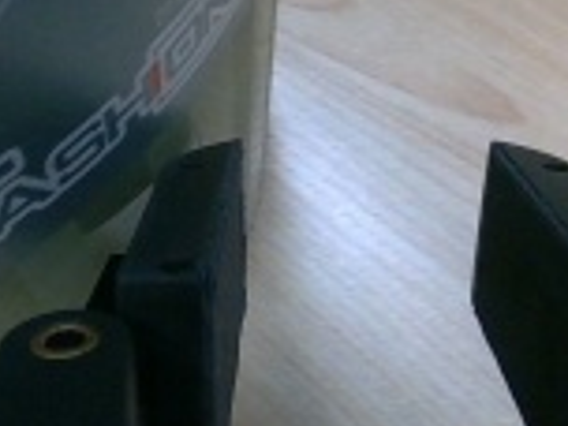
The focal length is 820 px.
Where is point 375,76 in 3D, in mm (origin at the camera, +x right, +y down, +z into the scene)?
(21, -32, 187)

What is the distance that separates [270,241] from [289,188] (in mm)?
13

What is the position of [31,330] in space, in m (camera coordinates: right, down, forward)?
(-0.022, 0.010, 0.072)

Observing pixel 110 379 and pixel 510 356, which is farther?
pixel 510 356

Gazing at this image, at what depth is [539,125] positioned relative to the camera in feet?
0.588

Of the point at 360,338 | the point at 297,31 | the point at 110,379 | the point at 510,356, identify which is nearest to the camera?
the point at 110,379

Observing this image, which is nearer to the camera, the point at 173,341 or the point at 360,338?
the point at 173,341

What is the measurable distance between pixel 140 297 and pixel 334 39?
0.430 ft

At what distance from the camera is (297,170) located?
17.6cm

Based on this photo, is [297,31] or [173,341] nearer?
[173,341]

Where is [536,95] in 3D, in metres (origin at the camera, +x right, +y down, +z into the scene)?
(0.057, -0.027, 0.183)

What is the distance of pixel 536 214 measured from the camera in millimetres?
86

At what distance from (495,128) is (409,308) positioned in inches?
1.87

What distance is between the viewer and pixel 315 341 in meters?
0.157

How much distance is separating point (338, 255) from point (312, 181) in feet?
0.060

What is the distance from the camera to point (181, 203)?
8.7 centimetres

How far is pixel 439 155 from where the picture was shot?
0.578 ft

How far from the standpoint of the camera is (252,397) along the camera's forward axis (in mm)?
152

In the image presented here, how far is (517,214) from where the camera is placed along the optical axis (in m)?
0.092

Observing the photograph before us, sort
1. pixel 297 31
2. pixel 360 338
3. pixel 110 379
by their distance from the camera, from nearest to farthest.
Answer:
pixel 110 379, pixel 360 338, pixel 297 31

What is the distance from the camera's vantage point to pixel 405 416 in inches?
5.90

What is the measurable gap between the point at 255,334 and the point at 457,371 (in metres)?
0.039
